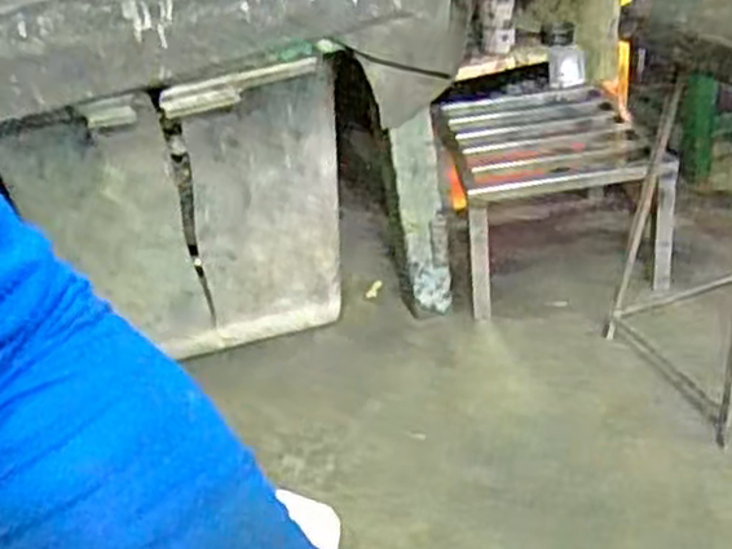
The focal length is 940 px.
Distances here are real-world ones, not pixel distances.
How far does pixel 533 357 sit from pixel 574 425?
0.148 m

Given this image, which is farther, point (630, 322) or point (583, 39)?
point (583, 39)

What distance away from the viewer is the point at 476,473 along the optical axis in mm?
1144

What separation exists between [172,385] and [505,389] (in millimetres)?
926

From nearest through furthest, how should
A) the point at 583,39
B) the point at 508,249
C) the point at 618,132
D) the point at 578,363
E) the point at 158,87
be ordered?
the point at 158,87, the point at 578,363, the point at 618,132, the point at 508,249, the point at 583,39

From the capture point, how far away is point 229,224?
126.3cm

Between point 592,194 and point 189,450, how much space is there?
4.651 feet

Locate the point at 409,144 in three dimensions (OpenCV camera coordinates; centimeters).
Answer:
(5.9, -17.6, 125.0)

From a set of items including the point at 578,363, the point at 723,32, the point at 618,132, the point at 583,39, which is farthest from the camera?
the point at 583,39

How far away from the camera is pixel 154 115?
1.138m

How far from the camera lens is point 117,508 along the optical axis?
1.100ft

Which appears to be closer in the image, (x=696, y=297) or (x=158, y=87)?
(x=158, y=87)

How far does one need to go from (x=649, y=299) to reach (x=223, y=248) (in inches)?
25.50

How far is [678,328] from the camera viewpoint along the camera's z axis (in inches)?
51.90

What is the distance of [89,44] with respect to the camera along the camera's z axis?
1.066 m

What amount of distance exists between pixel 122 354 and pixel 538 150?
1140mm

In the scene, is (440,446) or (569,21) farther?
(569,21)

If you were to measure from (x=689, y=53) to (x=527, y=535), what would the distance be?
559mm

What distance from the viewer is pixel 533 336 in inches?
52.45

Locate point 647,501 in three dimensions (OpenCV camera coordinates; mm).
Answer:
(316, 254, 1055)

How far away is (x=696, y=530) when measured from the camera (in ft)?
3.314

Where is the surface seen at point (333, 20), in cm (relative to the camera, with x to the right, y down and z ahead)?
(-4.0, -31.2, 113.5)

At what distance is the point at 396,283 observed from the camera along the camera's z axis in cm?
154.8
